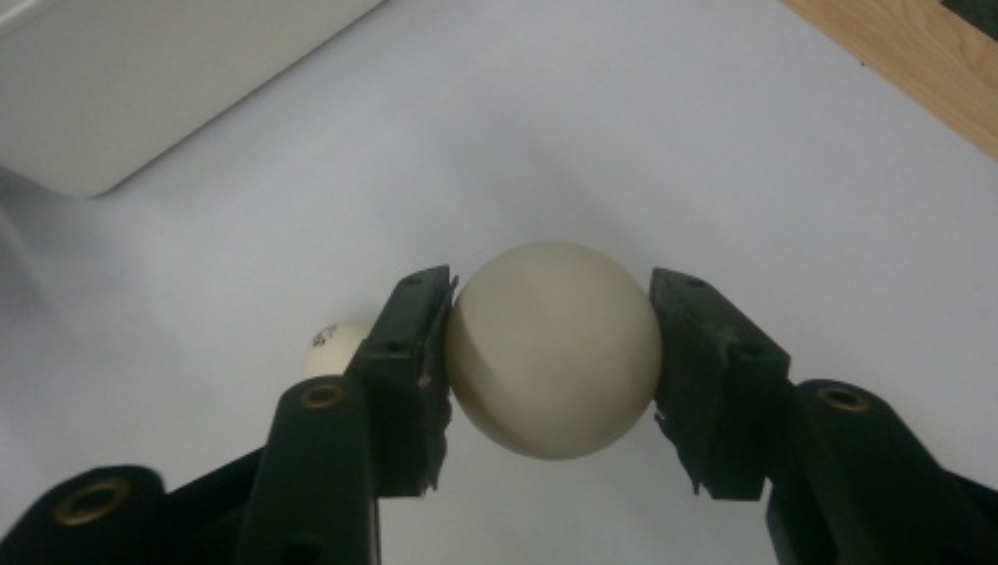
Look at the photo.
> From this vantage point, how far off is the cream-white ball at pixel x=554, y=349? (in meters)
0.086 m
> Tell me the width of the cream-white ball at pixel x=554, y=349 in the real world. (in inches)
1.5 in
